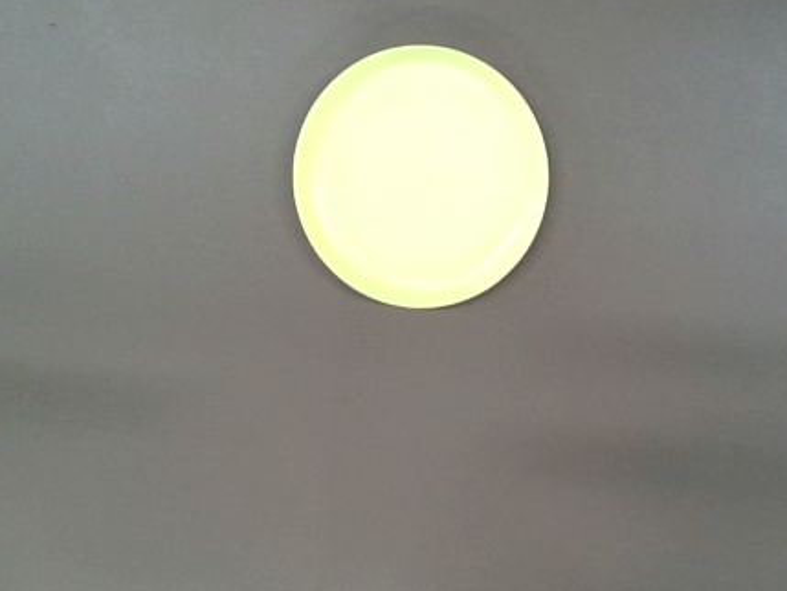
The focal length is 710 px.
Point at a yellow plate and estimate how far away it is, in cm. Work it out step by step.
Pixel: (422, 175)
Endpoints: (328, 84), (512, 268)
Size in pixels = √((512 − 328)² + (268 − 84)²) = 260 px
True size ≈ 18.6 cm
Distance = focal length × true size / size in pixels = 710 × 18.6 / 260 = 50.8 cm
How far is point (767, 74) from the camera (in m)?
0.502
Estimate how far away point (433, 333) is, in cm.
55.8
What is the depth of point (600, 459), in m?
0.584
